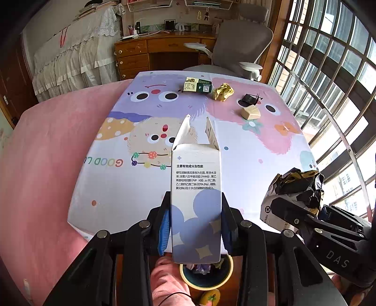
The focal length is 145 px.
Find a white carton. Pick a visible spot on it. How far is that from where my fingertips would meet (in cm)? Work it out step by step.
Where the fingertips would meet: pixel (188, 195), depth ≈ 13.1 cm
White carton: pixel (196, 200), depth ≈ 9.6 cm
Ahead = object depth - fingertip depth = 9.6 - 13.1 = -3.5 cm
Right of the fingertips ≈ 0.5 cm
Down from the fingertips ≈ -0.6 cm
Distance = √(ahead² + right² + down²) = √((-3.5)² + 0.5² + (-0.6)²) = 3.6 cm
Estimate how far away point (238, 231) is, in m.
0.071
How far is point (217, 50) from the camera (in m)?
1.124
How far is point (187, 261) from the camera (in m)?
0.086
